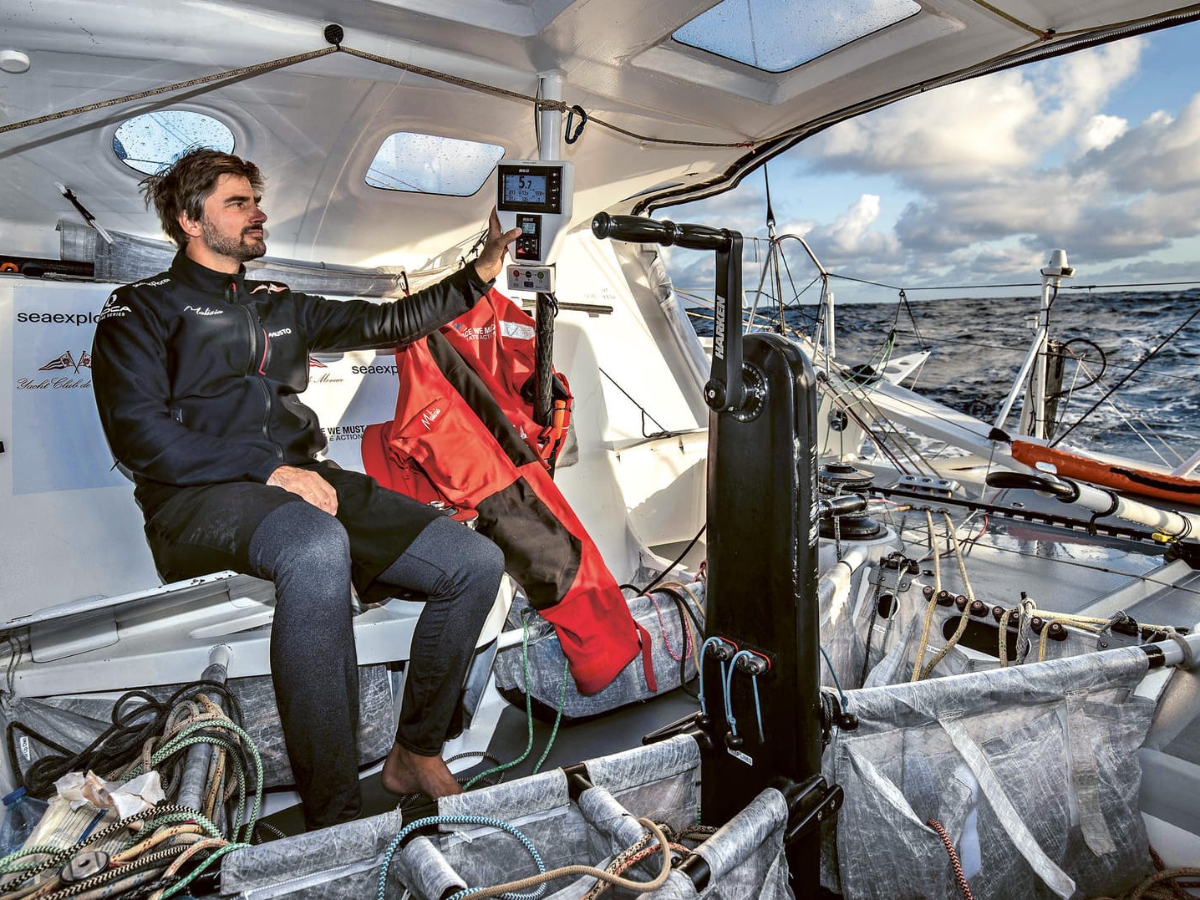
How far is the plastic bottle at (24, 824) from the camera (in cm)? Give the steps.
Edge pixels: (42, 799), (3, 856)
Actual span ~ 14.6 cm
Span in the image = sqrt((42 - 3)**2 + (856 - 799)**2) = 69 px
Focal length ~ 770 px
Distance from the camera = focal length * actual span / span in the image = 770 * 14.6 / 69 = 162.9 cm
